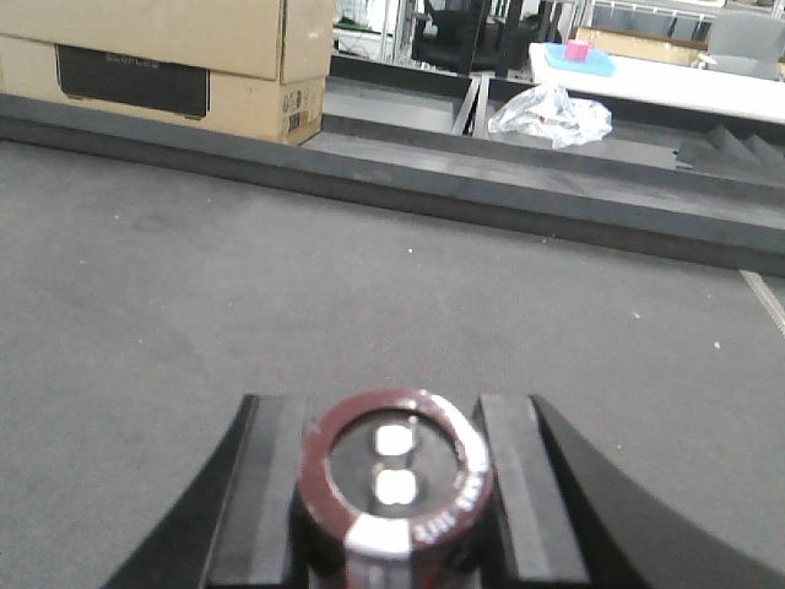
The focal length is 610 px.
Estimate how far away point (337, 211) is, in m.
0.916
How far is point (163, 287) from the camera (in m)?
0.712
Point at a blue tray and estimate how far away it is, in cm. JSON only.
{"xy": [597, 64], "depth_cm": 214.9}
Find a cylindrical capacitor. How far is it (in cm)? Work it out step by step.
Pixel: (396, 481)
Edge pixels: (298, 488), (491, 488)
Size in pixels = 491 − 298 = 193 px
True size ≈ 2.7 cm
Distance from the camera = focal length × true size ÷ size in pixels = 610 × 2.7 ÷ 193 = 8.5 cm
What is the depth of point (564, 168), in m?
1.150
